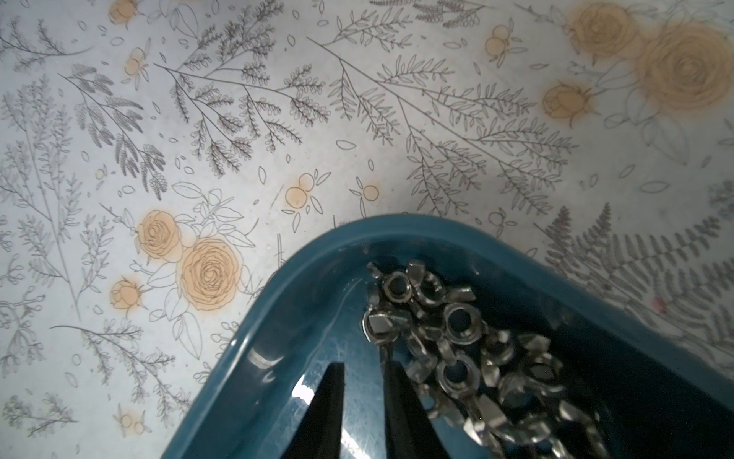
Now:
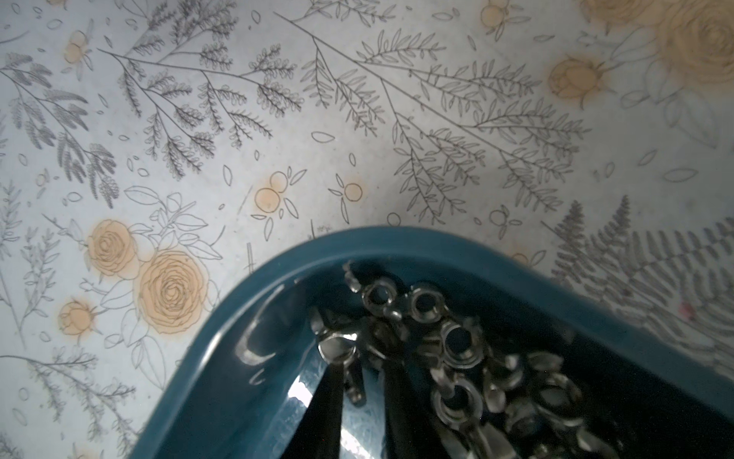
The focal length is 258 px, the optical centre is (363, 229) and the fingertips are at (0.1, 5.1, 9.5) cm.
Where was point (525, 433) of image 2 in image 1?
[516, 405]
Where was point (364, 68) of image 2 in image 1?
[384, 87]
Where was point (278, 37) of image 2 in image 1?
[310, 58]
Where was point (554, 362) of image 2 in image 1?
[542, 342]
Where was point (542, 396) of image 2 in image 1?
[531, 371]
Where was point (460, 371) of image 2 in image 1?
[461, 347]
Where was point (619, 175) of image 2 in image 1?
[602, 185]
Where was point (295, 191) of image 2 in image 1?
[320, 191]
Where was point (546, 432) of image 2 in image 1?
[534, 404]
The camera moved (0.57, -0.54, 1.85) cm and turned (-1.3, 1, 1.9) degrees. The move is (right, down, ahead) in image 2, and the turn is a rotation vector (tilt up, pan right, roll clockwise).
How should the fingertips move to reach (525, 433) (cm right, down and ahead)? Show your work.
In image 1: (516, 405)
Lens distortion: small
Without the rotation = (516, 405) rotated by (1.3, -1, -1.9) degrees = (513, 390)
Parallax in y = 390 - 433 = -43 px
Pixels from centre = 390 - 229 = 161 px
Depth = (focal length * move down - pixels from centre * move ahead) / parallax = (258 * (-0.54) - 161 * 1.85) / (-43) = (-139.32 - 297.85) / (-43) = -437.17 / (-43) = 10.2 cm
Right of the camera ~ 6.4 cm
Down from the camera ~ 7.5 cm
From the fingertips = (right, down, depth) - fingertips = (6.4, 7.5, 10.2) - (0.1, 5.1, 9.5) = (6.3, 2.4, 0.7) cm
If I closed now, would that point be between the fingertips? no
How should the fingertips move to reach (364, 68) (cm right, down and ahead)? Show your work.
In image 1: (384, 87)
Lens distortion: small
Without the rotation = (384, 87) rotated by (1.3, -1, -1.9) degrees = (375, 79)
Parallax in x = 375 - 364 = 11 px
Pixels from centre = 375 - 363 = 12 px
Depth = (focal length * move right - pixels from centre * move ahead) / parallax = (258 * 0.57 - 12 * 1.85) / 11 = (147.06 - 22.2) / 11 = 124.86 / 11 = 11.4 cm
Right of the camera ~ 0.1 cm
Down from the camera ~ -6.6 cm
From the fingertips = (right, down, depth) - fingertips = (0.1, -6.6, 11.4) - (0.1, 5.1, 9.5) = (0.0, -11.7, 1.9) cm
If I closed now, would that point be between the fingertips? no
